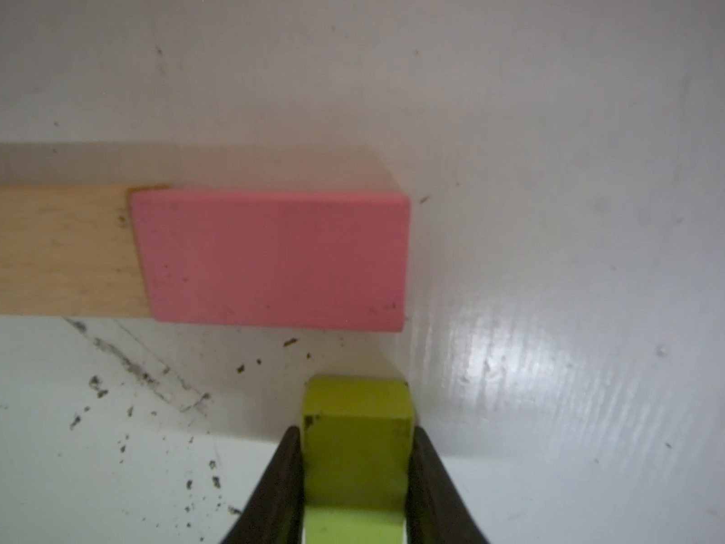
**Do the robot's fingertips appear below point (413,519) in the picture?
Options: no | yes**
no

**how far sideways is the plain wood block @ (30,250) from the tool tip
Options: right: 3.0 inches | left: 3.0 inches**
left: 3.0 inches

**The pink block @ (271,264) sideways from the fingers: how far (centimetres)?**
left: 1.9 centimetres

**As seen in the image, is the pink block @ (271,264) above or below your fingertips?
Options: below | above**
above

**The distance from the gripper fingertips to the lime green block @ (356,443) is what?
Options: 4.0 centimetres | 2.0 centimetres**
2.0 centimetres

